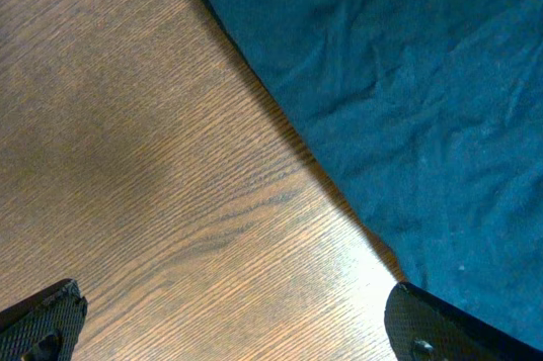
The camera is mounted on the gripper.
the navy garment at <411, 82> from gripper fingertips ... 0.162 meters.
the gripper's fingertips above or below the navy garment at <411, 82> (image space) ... Below.
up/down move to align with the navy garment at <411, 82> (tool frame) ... 0.044 meters up.
